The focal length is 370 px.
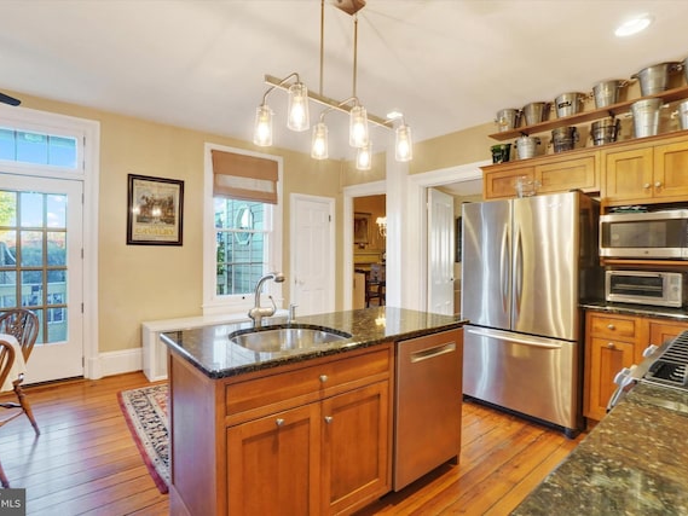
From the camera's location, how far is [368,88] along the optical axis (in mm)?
3117

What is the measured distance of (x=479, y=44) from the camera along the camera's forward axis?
2.47 m

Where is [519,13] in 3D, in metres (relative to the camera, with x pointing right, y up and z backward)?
(1.01, 1.41, -2.16)

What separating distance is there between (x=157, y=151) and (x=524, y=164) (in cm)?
368

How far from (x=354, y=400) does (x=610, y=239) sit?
239 cm

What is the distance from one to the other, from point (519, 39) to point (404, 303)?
293cm

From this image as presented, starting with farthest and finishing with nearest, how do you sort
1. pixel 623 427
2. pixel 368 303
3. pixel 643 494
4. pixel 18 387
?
pixel 368 303
pixel 18 387
pixel 623 427
pixel 643 494

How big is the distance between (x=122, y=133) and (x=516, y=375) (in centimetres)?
432

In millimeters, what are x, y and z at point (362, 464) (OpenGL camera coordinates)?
(84, -989, -1766)

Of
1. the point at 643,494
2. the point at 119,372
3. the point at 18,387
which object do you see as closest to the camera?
the point at 643,494

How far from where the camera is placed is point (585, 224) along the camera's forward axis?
284 cm

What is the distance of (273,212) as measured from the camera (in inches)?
192

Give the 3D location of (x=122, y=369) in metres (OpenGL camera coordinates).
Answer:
(-2.31, -1.16, -3.74)

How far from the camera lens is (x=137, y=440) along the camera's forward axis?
2.48 m

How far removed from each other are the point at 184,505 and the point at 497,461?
185 cm

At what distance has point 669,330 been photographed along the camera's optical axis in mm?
2414

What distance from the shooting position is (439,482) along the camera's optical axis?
2133 millimetres

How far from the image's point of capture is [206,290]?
169 inches

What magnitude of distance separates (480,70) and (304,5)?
4.79ft

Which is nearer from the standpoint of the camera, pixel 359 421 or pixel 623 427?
pixel 623 427

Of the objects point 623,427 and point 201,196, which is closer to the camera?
point 623,427

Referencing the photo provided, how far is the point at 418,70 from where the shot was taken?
2.82 meters

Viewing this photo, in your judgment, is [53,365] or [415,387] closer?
[415,387]
